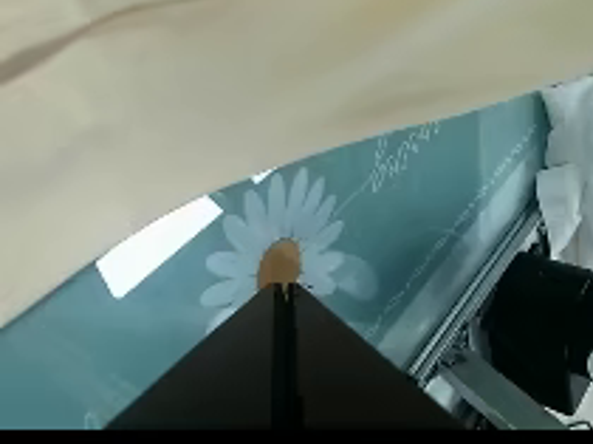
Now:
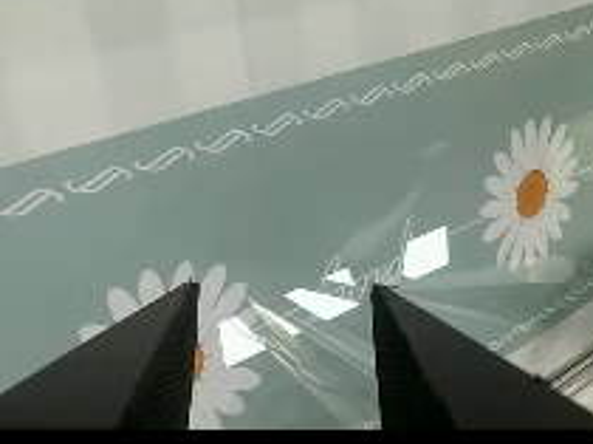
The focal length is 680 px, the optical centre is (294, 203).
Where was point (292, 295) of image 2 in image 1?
out of view
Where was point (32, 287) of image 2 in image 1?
out of view
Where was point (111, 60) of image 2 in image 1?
out of view
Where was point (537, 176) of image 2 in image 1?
[282, 245]
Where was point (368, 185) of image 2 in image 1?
[0, 412]
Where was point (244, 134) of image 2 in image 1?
out of view
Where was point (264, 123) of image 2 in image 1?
out of view
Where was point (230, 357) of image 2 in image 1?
out of view
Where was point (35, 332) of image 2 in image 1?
out of view
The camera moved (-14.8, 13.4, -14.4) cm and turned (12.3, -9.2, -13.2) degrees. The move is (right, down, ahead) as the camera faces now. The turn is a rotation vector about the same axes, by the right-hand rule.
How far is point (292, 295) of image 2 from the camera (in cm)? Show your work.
In image 1: out of view, so can't triangulate
Depth ≈ 40.7 cm
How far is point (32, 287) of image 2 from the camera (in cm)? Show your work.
In image 1: out of view, so can't triangulate
Depth ≈ 31.6 cm
